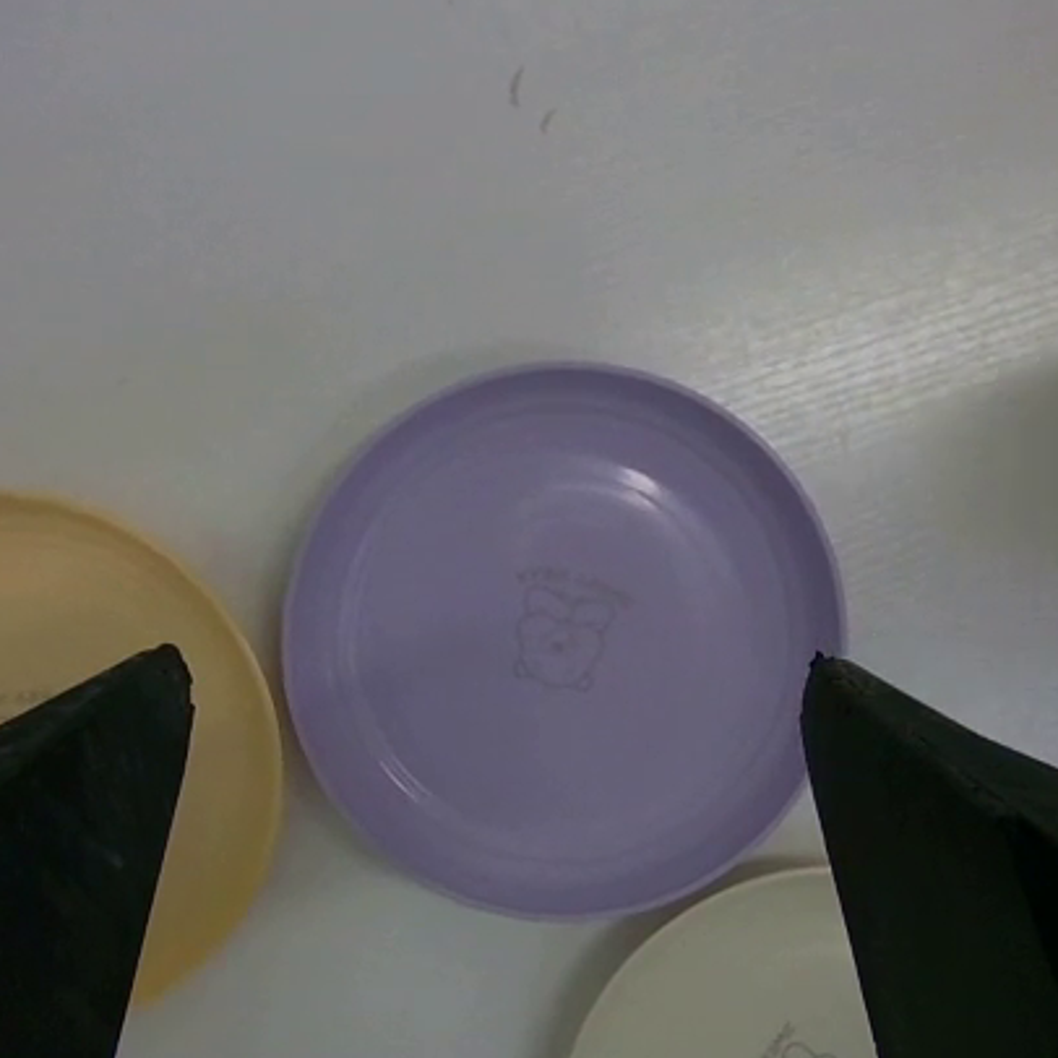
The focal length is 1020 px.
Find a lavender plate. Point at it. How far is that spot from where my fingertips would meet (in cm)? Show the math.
Where the fingertips would meet: at (503, 681), depth ≈ 14.9 cm
Lavender plate: at (566, 598), depth ≈ 37.7 cm
Forward = object depth − fingertip depth = 37.7 − 14.9 = 22.8 cm
Right of the fingertips ≈ 1.3 cm
Down from the fingertips ≈ -0.2 cm
Distance = √(forward² + right² + down²) = √(22.8² + 1.3² + (-0.2)²) = 22.8 cm
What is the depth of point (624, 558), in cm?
37.6
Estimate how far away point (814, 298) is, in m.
0.38
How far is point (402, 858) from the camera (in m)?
0.36
